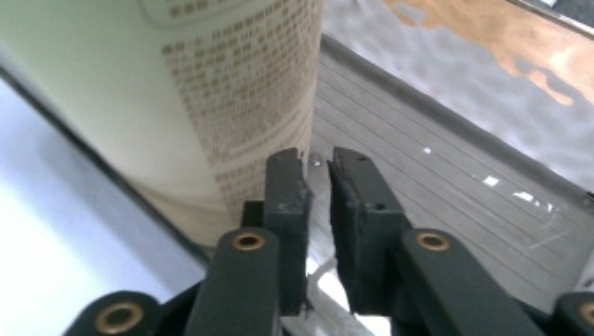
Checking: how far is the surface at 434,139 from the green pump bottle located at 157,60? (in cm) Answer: They're about 17.3 cm apart.
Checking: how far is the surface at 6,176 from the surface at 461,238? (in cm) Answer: They're about 23.4 cm apart.
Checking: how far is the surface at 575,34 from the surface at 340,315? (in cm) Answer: They're about 14.6 cm apart.
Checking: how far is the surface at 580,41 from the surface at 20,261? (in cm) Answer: They're about 26.0 cm apart.
